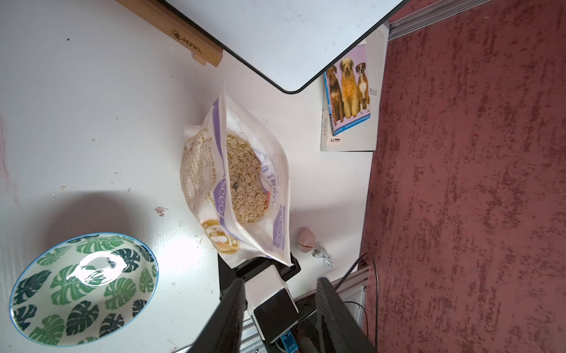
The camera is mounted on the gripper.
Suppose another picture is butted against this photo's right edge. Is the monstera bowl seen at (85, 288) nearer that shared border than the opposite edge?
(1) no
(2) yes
(1) no

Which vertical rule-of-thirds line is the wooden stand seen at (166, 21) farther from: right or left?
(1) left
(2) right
(2) right

